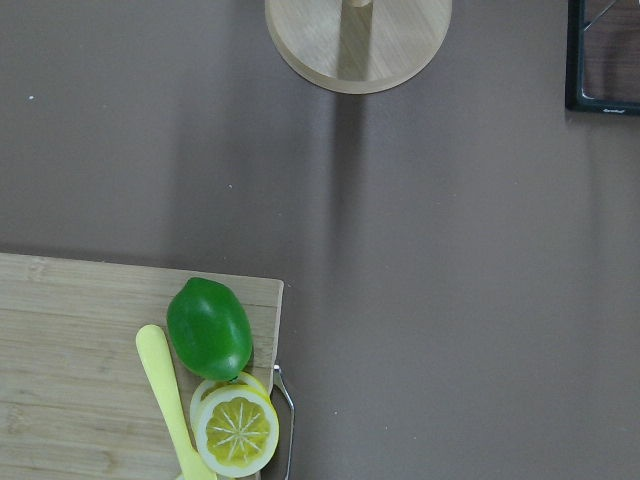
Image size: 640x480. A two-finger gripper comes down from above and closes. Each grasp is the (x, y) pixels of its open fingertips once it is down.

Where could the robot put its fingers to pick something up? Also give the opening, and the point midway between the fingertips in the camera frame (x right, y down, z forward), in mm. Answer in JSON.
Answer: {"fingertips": [[167, 346], [262, 307]], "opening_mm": 71, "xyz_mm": [-75, 63, 327]}

